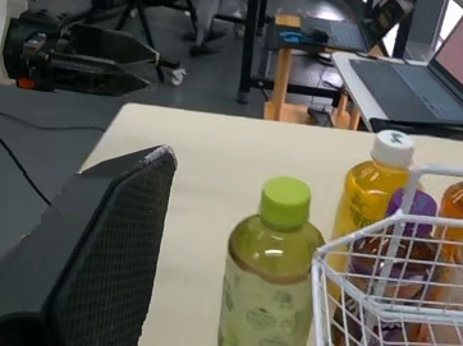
Q1. If x runs from the photo's left edge rightward, is the cap located at column 285, row 195's x minus the yellow bottle located at column 371, row 183's x negative? Return JSON.
A1. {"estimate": "yes"}

Q2. One person says the cap located at column 285, row 195 is left of the yellow bottle located at column 371, row 183 in the camera view; another says right. Which word did the mistaken person use: left or right? Return JSON.
A2. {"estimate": "right"}

